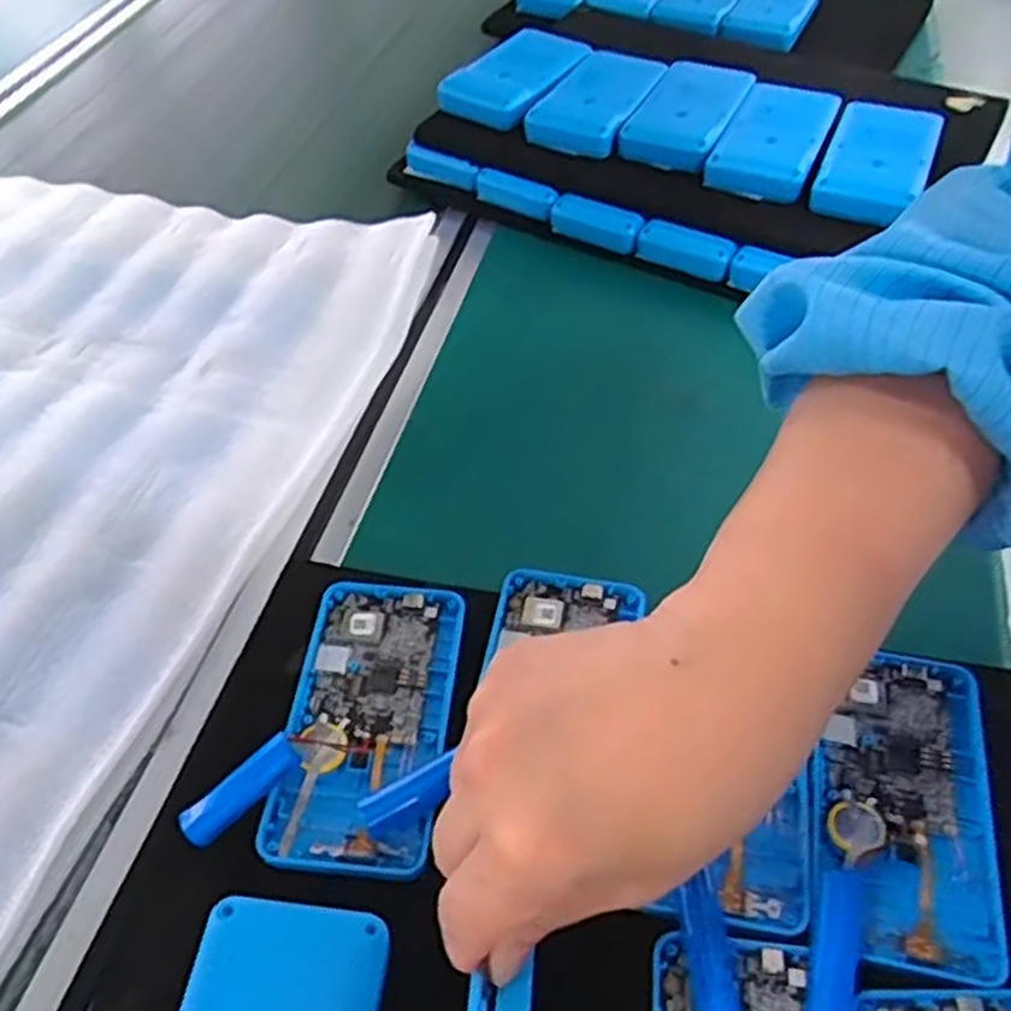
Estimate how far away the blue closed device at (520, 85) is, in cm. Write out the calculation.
Edge pixels: (438, 106), (590, 48)
Physical size ≈ 11.9 cm
Apparent size = sqrt((590 - 438)^2 + (106 - 48)^2) = 163 px
Focal length ≈ 900 px
Distance from the camera = focal length * physical size / apparent size = 900 * 11.9 / 163 = 65.7 cm
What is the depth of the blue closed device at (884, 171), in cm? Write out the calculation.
Edge pixels: (890, 106), (855, 223)
Physical size ≈ 7.8 cm
Apparent size = sqrt((890 - 855)^2 + (223 - 106)^2) = 122 px
Distance from the camera = focal length * physical size / apparent size = 900 * 7.8 / 122 = 57.5 cm
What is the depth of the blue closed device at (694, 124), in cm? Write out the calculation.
Edge pixels: (715, 66), (653, 167)
Physical size ≈ 8.1 cm
Apparent size = sqrt((715 - 653)^2 + (167 - 66)^2) = 119 px
Distance from the camera = focal length * physical size / apparent size = 900 * 8.1 / 119 = 61.3 cm
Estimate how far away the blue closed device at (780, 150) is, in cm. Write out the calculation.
Edge pixels: (794, 87), (744, 197)
Physical size ≈ 7.9 cm
Apparent size = sqrt((794 - 744)^2 + (197 - 87)^2) = 121 px
Distance from the camera = focal length * physical size / apparent size = 900 * 7.9 / 121 = 58.8 cm
